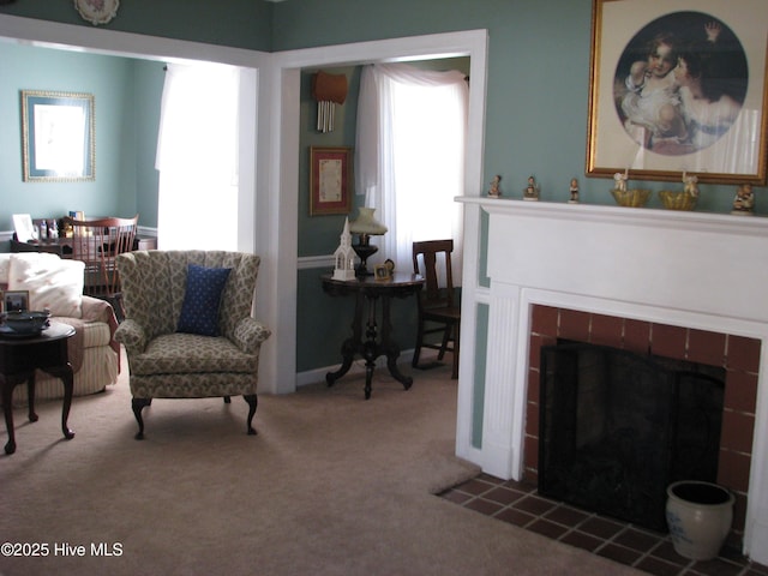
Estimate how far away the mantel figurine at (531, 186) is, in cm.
400.0
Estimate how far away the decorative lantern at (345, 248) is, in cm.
557.4
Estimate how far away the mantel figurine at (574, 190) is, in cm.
382.9
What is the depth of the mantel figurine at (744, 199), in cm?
329.5
